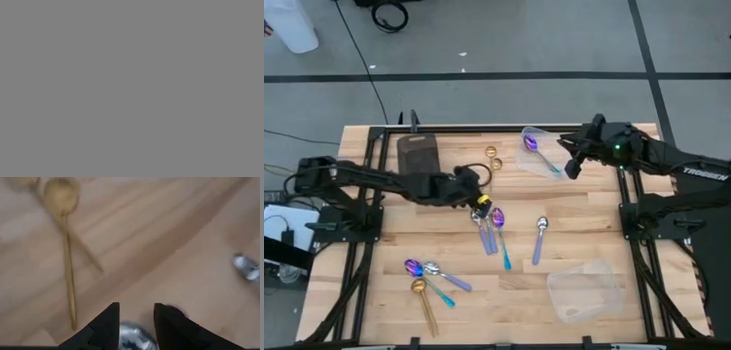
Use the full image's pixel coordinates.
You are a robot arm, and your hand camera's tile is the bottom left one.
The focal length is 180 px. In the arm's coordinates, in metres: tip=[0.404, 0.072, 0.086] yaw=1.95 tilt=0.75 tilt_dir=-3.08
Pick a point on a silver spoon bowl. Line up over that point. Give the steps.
Silver spoon bowl: pixel (135, 347)
Where the gripper would land: (108, 327)
Offset right in the image ≈ 0.029 m
Offset up in the image ≈ -0.019 m
Image right, in the arm's axes = (cos(yaw), sin(yaw)) = (cos(1.95), sin(1.95)) = (-0.370, 0.929)
Image up, in the arm's axes = (-sin(yaw), cos(yaw)) = (-0.929, -0.370)
Move = offset right × image right + offset up × image up = 0.029 × (-0.370, 0.929) + (-0.019) × (-0.929, -0.370) = (0.007, 0.034) m
Target = tip + move = (0.404, 0.072) + (0.007, 0.034) = (0.411, 0.106) m
Length of the move = √(0.007² + 0.034²) = 0.035 m
Lined up before moving (within 0.02 m)? 0.035 ≥ 0.02, so no
